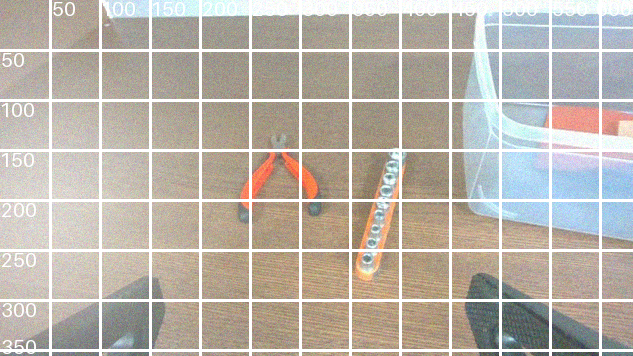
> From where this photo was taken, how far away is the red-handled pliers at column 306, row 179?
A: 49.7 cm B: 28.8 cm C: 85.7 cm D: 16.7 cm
B: 28.8 cm
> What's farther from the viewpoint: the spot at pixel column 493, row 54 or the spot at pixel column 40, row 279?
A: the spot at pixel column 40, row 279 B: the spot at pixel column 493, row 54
B: the spot at pixel column 493, row 54
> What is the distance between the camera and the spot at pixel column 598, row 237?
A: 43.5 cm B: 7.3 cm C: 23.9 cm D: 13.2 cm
C: 23.9 cm
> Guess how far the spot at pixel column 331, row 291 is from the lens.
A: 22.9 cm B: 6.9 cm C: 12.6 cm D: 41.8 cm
A: 22.9 cm
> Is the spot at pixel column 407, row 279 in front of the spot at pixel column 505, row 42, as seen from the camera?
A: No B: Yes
B: Yes
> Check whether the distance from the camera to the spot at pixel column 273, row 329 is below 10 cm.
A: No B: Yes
A: No
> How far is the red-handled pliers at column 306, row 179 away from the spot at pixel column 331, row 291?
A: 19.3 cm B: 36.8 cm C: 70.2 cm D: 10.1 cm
D: 10.1 cm
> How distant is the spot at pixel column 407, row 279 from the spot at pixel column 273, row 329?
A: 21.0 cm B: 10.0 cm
B: 10.0 cm
